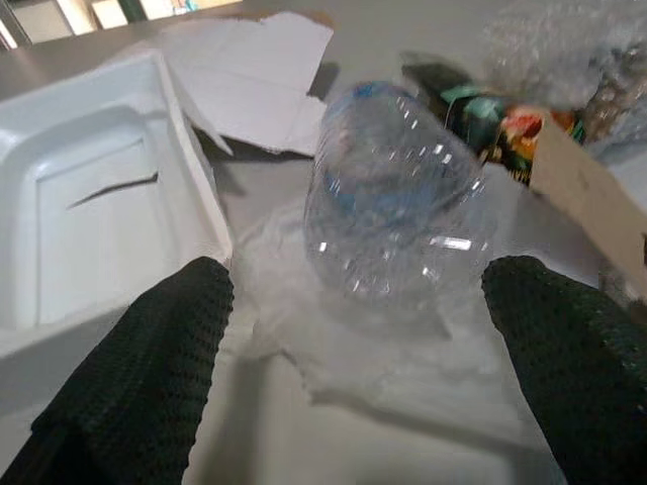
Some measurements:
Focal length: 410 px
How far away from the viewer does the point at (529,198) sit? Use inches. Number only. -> 4.5
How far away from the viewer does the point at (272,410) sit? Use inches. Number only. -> 4.6
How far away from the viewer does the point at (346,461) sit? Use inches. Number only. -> 4.0
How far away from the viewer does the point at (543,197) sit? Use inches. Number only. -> 4.3
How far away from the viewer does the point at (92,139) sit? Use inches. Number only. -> 8.0
